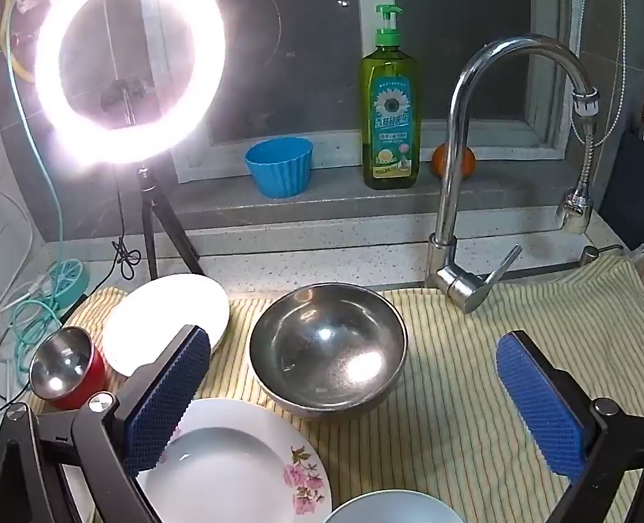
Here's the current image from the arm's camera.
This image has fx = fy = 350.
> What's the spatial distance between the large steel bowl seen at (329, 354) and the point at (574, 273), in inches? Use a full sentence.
A string stretched from the large steel bowl seen at (329, 354) to the point at (574, 273) would measure 14.5 in.
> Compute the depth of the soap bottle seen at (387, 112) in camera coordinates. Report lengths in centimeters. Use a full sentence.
The camera sees the soap bottle seen at (387, 112) at a depth of 45.5 cm.
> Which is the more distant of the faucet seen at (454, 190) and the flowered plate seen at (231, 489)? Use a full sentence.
Of the faucet seen at (454, 190) and the flowered plate seen at (231, 489), the one farther from the camera is the faucet.
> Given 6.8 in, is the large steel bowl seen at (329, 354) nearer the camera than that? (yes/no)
no
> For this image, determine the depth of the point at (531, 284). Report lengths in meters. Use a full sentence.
Seen from the camera, the point at (531, 284) lies at a depth of 0.406 m.
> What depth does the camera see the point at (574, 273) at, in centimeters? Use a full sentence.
From where the picture was taken, the point at (574, 273) is about 40.4 cm away.
